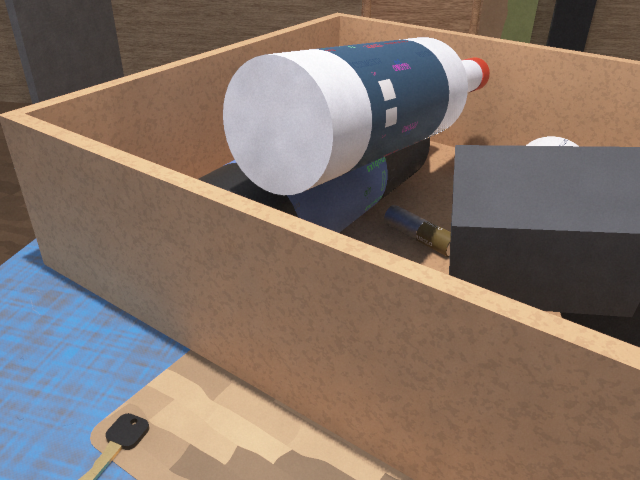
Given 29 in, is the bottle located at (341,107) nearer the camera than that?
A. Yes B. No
A.

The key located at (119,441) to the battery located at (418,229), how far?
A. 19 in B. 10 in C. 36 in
B.

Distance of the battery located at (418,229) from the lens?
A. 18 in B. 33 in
A.

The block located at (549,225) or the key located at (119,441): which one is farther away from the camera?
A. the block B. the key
B.

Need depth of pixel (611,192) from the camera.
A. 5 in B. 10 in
B.

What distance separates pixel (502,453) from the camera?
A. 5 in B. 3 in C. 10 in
C.

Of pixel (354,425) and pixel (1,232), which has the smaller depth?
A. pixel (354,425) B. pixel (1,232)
A.

